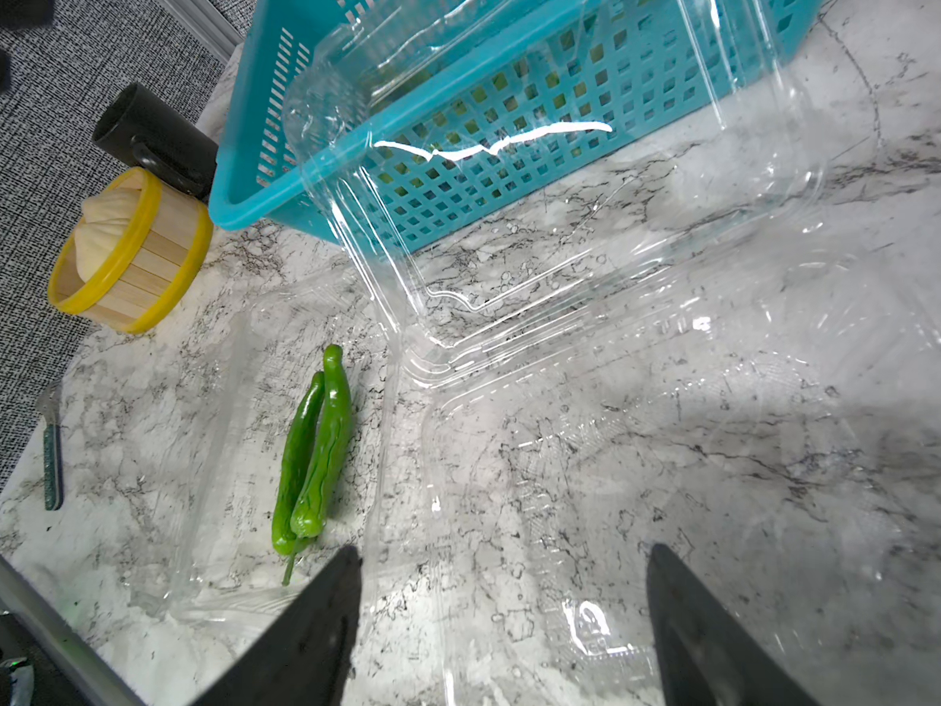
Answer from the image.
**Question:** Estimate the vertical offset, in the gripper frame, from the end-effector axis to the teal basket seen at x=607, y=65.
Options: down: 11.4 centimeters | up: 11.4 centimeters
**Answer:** up: 11.4 centimeters

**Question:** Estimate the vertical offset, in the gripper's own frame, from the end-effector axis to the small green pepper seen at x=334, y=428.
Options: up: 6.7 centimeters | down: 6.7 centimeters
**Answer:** down: 6.7 centimeters

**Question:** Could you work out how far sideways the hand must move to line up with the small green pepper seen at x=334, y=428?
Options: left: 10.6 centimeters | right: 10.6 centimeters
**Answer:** left: 10.6 centimeters

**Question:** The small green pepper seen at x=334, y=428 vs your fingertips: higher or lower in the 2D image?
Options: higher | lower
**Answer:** higher

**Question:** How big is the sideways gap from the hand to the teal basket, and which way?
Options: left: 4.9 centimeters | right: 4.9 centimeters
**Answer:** right: 4.9 centimeters

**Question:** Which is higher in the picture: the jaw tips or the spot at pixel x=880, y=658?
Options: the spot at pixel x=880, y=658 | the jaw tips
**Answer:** the jaw tips

